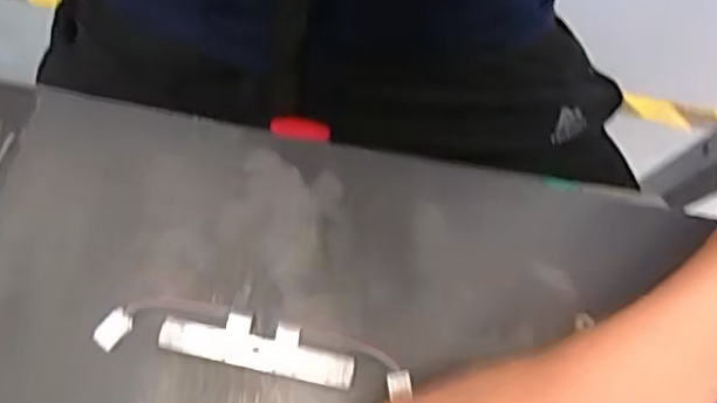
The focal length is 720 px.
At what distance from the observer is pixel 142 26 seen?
1.833 feet

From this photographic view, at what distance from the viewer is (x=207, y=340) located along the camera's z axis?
0.361 m

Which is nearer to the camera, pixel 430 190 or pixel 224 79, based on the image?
pixel 430 190

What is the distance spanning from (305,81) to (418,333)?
0.229 meters

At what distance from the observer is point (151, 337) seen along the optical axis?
0.372 meters

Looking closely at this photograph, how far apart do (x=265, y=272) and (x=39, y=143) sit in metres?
0.147

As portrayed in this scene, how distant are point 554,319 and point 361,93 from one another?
0.747ft

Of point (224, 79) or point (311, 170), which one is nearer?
point (311, 170)

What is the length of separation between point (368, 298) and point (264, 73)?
231 mm

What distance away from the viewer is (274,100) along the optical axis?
0.541 meters

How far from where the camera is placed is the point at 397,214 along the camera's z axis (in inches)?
15.51

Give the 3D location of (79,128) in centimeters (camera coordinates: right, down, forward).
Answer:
(-15.6, -4.1, 40.3)

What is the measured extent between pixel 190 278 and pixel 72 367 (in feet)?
0.241

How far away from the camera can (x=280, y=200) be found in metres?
0.391

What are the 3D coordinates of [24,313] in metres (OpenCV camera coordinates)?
(-0.176, 0.059, 0.382)

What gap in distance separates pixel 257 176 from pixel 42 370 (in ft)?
0.486

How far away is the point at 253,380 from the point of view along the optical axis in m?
0.368

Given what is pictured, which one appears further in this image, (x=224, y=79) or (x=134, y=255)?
(x=224, y=79)

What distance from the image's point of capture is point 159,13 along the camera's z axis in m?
0.545

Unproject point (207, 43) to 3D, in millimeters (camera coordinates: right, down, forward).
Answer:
(-113, -119, 543)

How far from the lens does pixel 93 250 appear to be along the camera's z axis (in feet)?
1.283
